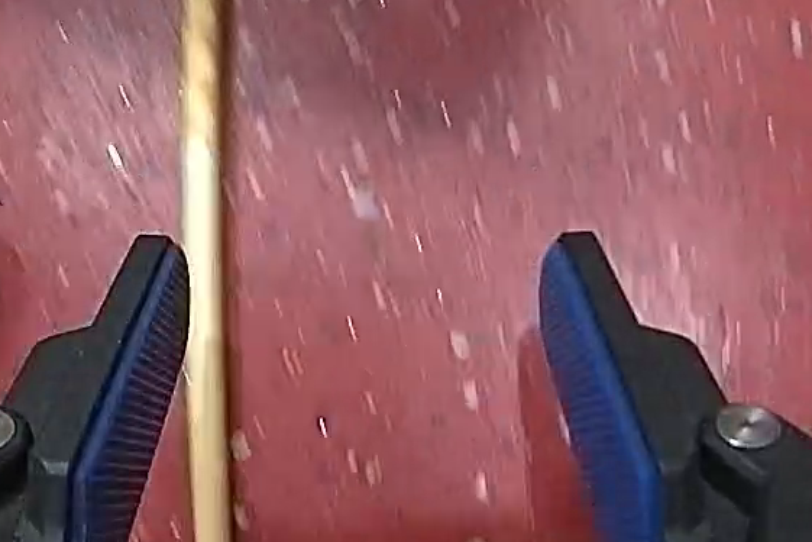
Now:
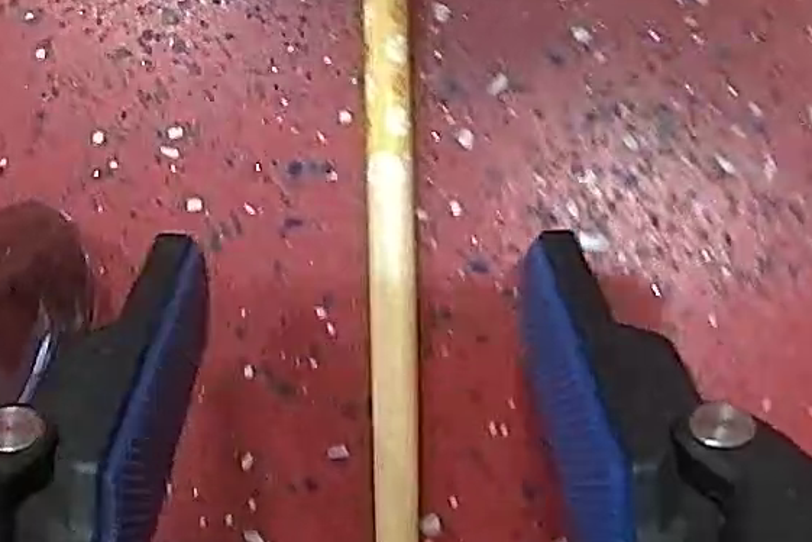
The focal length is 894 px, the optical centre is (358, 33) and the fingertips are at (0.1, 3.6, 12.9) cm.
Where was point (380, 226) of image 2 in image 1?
[192, 203]
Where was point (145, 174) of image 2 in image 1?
[33, 183]
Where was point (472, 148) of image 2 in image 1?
[273, 145]
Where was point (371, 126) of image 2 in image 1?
[188, 126]
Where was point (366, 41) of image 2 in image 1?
[187, 66]
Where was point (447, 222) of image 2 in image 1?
[253, 205]
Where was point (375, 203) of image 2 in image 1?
[189, 185]
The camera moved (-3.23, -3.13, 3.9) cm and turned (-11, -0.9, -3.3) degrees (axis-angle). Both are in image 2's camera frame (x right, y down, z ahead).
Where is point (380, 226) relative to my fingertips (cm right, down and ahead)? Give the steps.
In image 1: (192, 203)
Lens distortion: small
Corrected for the turn = (192, 203) rotated by (11, 0.9, 3.3) degrees = (205, 20)
Disparity in y = 20 − 226 = -206 px
Pixels from centre = 20 − 33 = -13 px
Depth = (focal length × move down − pixels from centre × move ahead) ÷ disparity = (894 × (-3.13) − (-13) × 3.9) ÷ (-206) = (-2798.22 − (-50.7)) ÷ (-206) = -2747.52 ÷ (-206) = 13.3 cm
Right of the camera = (x − centre x) × depth ÷ focal length = (380 − 358) × 13.3 ÷ 894 = 0.3 cm
Down from the camera = (y − centre y) × depth ÷ focal length = (226 − 33) × 13.3 ÷ 894 = 2.9 cm
From the fingertips = (right, down, depth) − fingertips = (0.3, 2.9, 13.3) − (0.1, 3.6, 12.9) = (0.2, -0.7, 0.4) cm
Between the fingers? maybe
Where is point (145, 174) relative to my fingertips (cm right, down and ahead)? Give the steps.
In image 1: (33, 183)
Lens distortion: large, but it mostly cancels out here
Corrected for the turn = (33, 183) rotated by (11, 0.9, 3.3) degrees = (49, -8)
Disparity in y = -8 − 174 = -182 px
Pixels from centre = -8 − 33 = -41 px
Depth = (focal length × move down − pixels from centre × move ahead) ÷ disparity = (894 × (-3.13) − (-41) × 3.9) ÷ (-182) = (-2798.22 − (-159.9)) ÷ (-182) = -2638.32 ÷ (-182) = 14.5 cm
Right of the camera = (x − centre x) × depth ÷ focal length = (145 − 358) × 14.5 ÷ 894 = -3.5 cm
Down from the camera = (y − centre y) × depth ÷ focal length = (174 − 33) × 14.5 ÷ 894 = 2.3 cm
From the fingertips = (right, down, depth) − fingertips = (-3.5, 2.3, 14.5) − (0.1, 3.6, 12.9) = (-3.6, -1.3, 1.6) cm
Between the fingers? no
